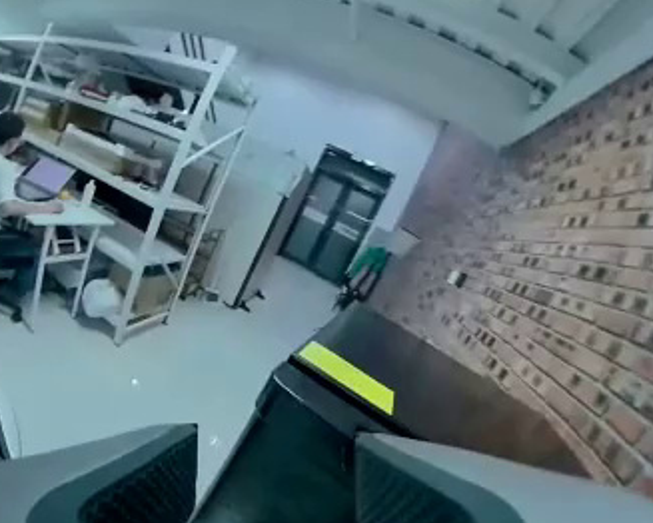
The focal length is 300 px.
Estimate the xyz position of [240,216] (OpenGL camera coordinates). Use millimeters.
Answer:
(-898, 484, -3078)

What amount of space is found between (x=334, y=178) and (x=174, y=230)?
10.978 feet

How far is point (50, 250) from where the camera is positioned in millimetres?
1324

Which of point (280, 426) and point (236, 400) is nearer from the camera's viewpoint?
point (280, 426)

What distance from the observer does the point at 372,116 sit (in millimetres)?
4706

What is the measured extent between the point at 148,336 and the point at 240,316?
125.0 centimetres

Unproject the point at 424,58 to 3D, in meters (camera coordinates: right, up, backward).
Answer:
(0.725, 1.436, -1.932)

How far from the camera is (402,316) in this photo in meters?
2.666

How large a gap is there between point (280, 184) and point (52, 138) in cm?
210.2

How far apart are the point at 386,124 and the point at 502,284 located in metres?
4.136

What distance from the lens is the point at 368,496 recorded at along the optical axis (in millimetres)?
75

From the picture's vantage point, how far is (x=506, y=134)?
6.501 ft

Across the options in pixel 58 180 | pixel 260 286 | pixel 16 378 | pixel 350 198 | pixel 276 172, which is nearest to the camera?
pixel 16 378

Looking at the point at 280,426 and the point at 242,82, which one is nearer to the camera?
the point at 280,426

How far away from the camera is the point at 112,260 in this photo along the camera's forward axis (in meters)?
1.828

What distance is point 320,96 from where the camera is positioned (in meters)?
4.629

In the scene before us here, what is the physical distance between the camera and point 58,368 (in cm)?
122.1

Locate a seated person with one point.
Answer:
[6,174]
